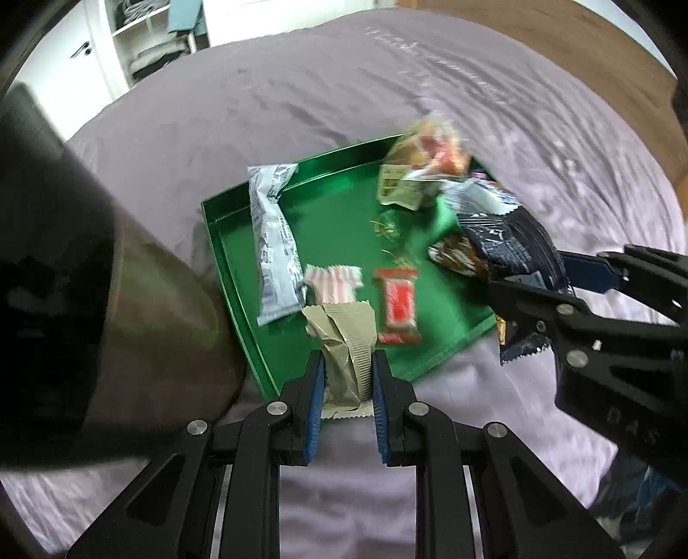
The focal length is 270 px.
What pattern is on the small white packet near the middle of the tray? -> Pink stripes
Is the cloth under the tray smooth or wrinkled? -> Wrinkled
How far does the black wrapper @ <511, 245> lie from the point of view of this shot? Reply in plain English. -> The depth of the black wrapper @ <511, 245> is 10.8 centimetres.
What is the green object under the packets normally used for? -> Holding or carrying items
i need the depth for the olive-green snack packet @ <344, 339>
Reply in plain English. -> Along the camera's viewing axis, the olive-green snack packet @ <344, 339> is 11.2 centimetres out.
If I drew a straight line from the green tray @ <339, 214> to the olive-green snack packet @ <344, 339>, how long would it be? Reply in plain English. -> The distance separating the green tray @ <339, 214> and the olive-green snack packet @ <344, 339> is roughly 16.6 centimetres.
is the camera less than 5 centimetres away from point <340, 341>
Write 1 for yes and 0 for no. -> 0
